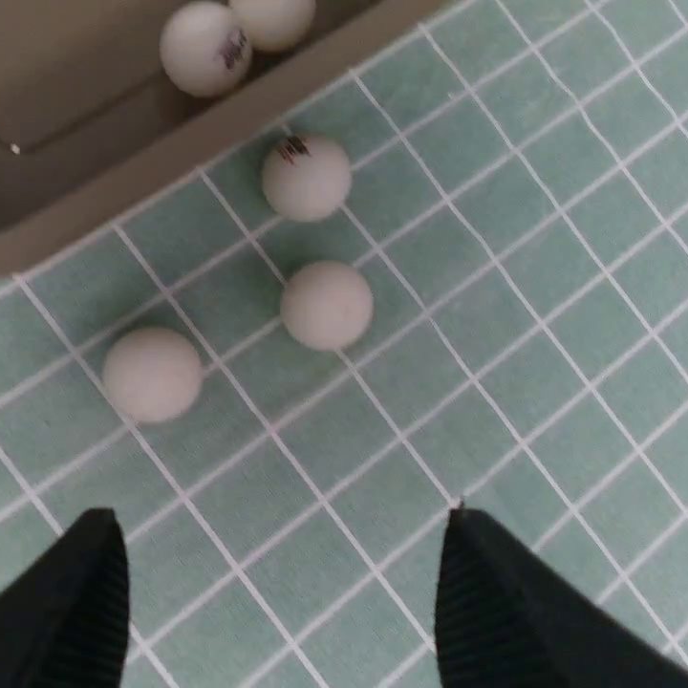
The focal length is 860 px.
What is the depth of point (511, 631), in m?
0.090
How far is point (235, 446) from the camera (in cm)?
36.7
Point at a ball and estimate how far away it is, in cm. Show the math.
Position in the image: (152, 366)
Edge pixels: (106, 390), (199, 359)
Apparent size = sqrt((199 - 106)**2 + (390 - 359)**2) = 98 px
True size ~ 3.8 cm
Distance from the camera = focal length * true size / apparent size = 860 * 3.8 / 98 = 33.3 cm
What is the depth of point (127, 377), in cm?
33.1
